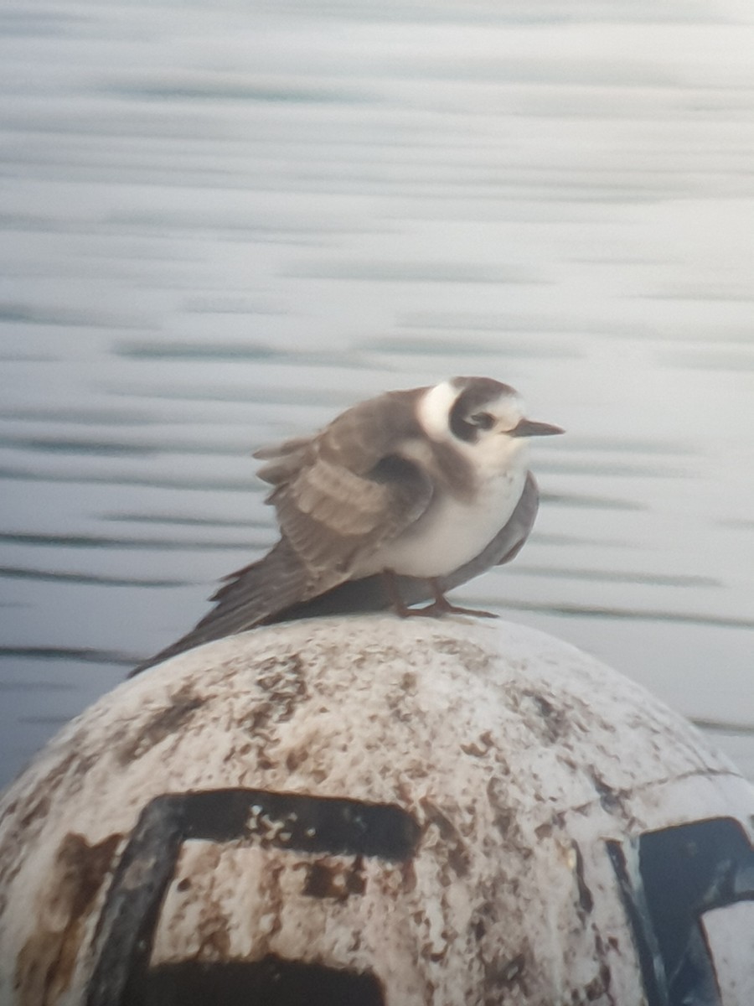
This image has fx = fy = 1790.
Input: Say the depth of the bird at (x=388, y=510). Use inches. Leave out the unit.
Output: 29.6
